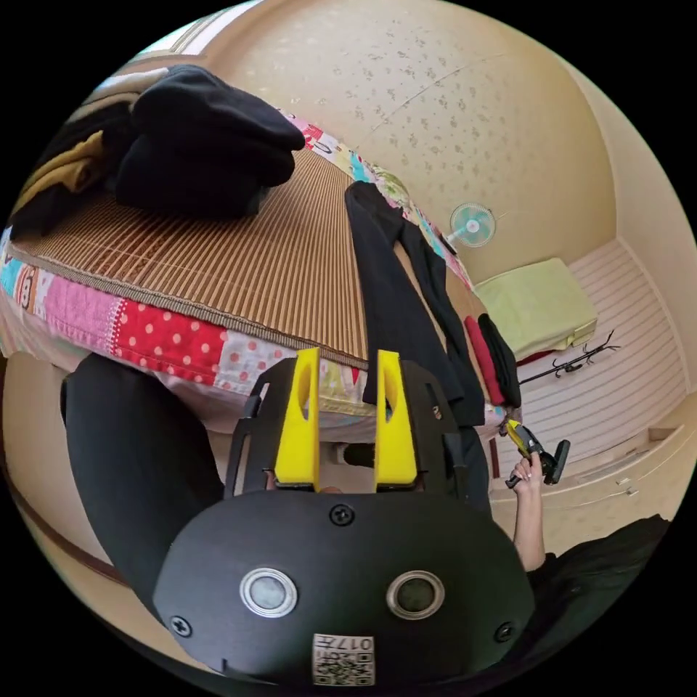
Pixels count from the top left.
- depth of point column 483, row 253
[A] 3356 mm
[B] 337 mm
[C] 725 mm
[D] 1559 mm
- [D]
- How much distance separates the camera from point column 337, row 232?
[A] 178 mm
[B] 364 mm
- [B]
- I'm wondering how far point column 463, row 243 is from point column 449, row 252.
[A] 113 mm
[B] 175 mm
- [B]
